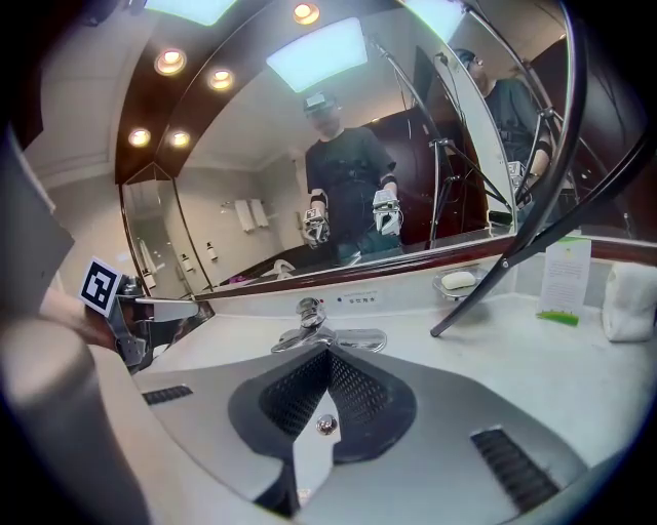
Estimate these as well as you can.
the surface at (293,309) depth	46.4 centimetres
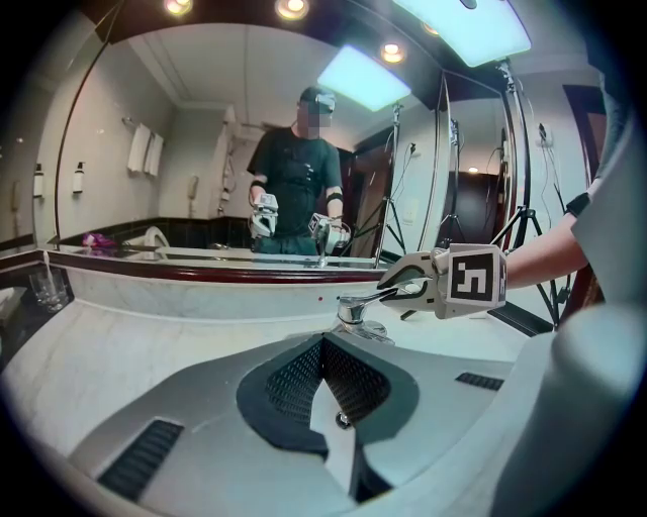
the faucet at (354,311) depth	28.3 centimetres
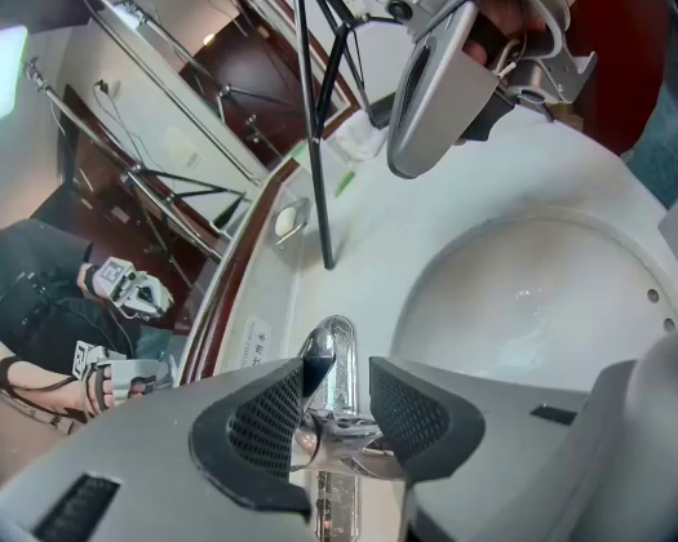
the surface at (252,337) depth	24.0 centimetres
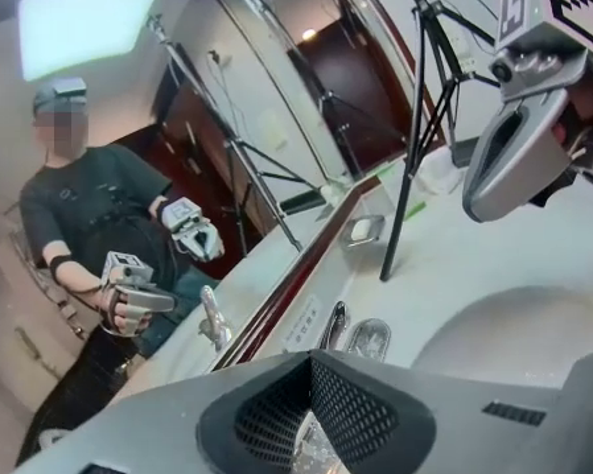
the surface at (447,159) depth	50.5 centimetres
